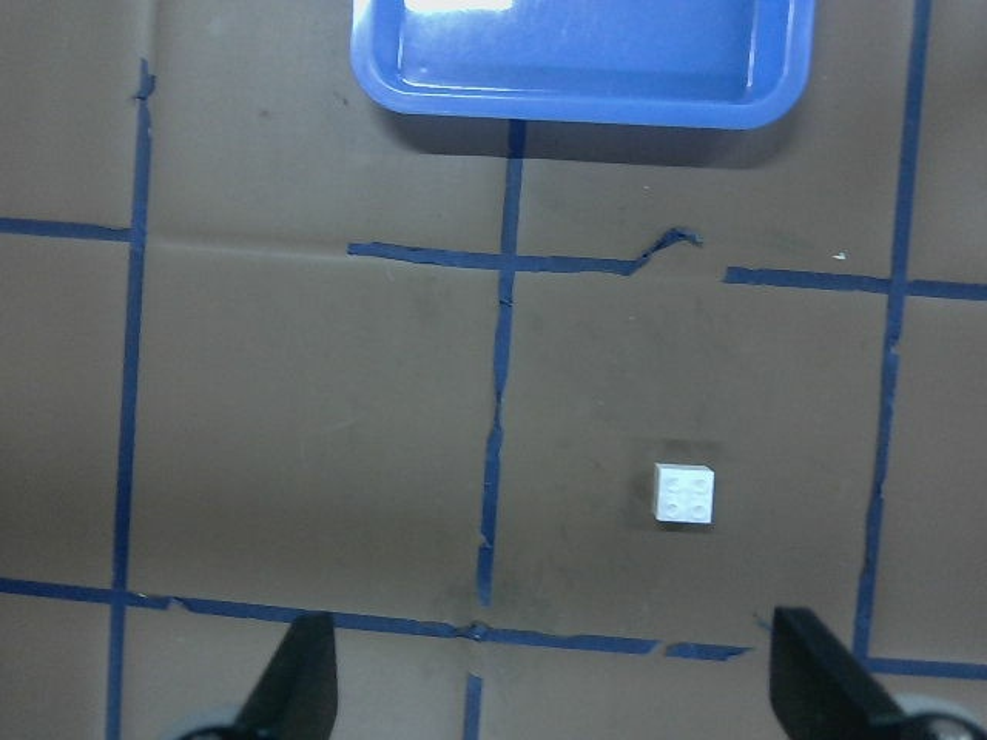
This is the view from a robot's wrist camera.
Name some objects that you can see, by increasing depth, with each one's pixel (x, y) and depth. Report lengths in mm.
white cube: [683, 494], 429 mm
blue plastic tray: [714, 63], 436 mm

